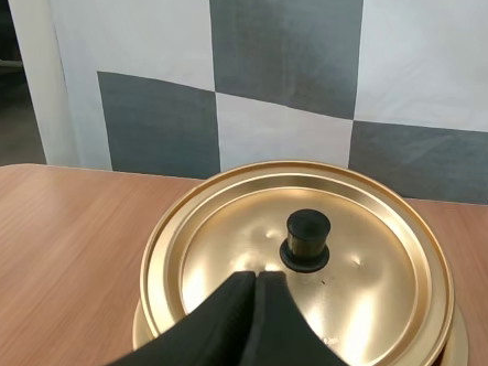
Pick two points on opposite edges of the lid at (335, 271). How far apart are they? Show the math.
Physical size ≈ 16.8 cm
Edges: (154, 230), (453, 298)
Size in the image = √((453 − 154)² + (298 − 230)²) = 307 px
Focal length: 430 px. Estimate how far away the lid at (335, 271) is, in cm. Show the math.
Depth = focal length × physical size / size in the image = 430 × 16.8 / 307 = 23.5 cm
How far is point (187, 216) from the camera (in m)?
0.253
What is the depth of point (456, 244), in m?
0.394
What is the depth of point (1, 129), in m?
2.316
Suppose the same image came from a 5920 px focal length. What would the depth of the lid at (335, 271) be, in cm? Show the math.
Depth = focal length × physical size / size in the image = 5920 × 16.8 / 307 = 324.0 cm
